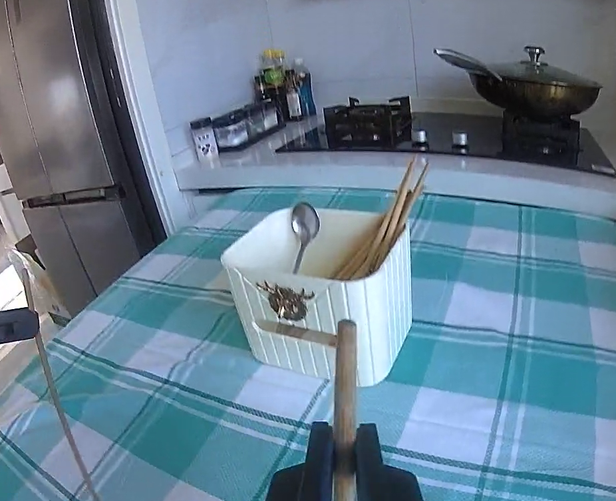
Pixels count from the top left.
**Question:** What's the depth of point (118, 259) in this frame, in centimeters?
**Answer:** Close to 123.3 cm.

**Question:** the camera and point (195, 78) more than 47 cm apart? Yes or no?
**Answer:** Yes

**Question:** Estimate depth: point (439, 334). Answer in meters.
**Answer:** About 0.426 m.

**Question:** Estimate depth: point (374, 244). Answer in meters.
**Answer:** I'd say 0.405 m.

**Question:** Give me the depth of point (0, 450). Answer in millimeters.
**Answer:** I'd estimate 365 mm.

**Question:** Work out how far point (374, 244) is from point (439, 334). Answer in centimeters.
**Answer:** Roughly 12.6 cm in a straight line.

